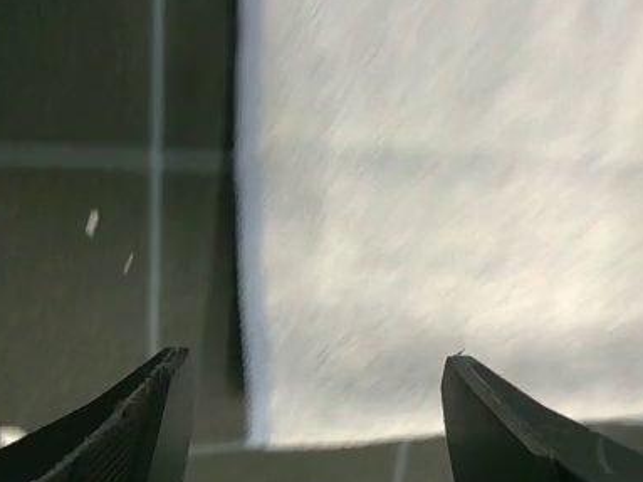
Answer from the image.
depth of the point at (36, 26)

Roughly 18.9 cm

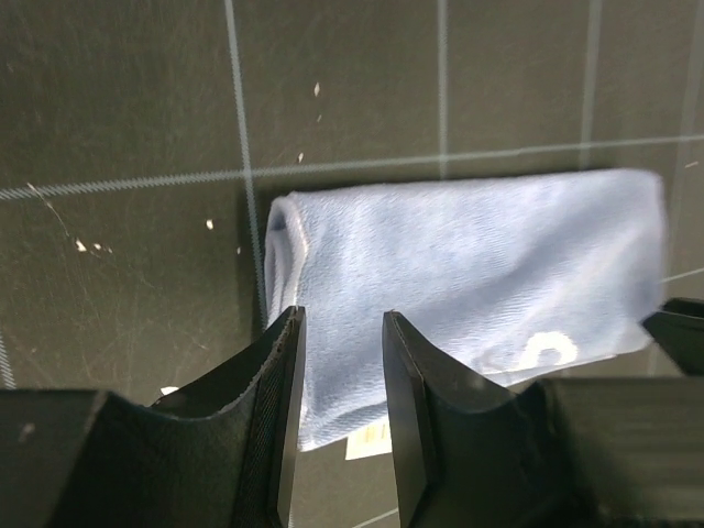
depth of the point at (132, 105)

Roughly 16.7 cm

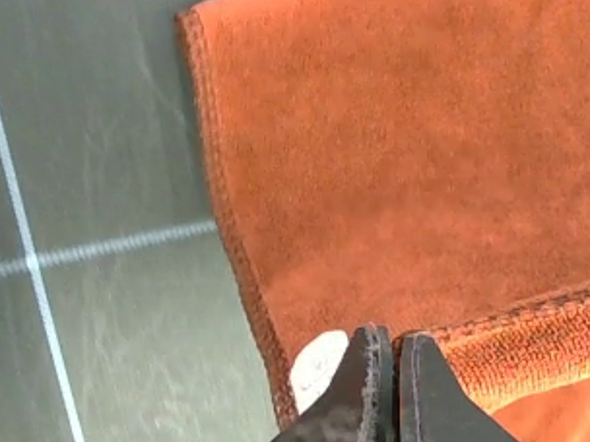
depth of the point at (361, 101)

Roughly 27.9 cm

